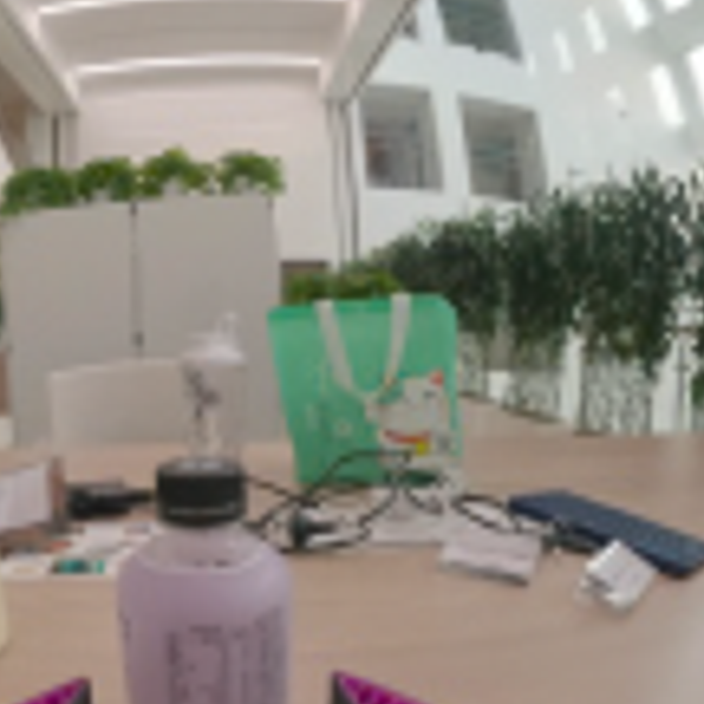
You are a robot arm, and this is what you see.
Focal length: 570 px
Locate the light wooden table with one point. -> (524, 655)
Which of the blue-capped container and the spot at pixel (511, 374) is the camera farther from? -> Not found
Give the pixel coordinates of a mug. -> Not in the image
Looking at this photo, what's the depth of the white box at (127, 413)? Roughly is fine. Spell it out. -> One hundred fourteen centimetres
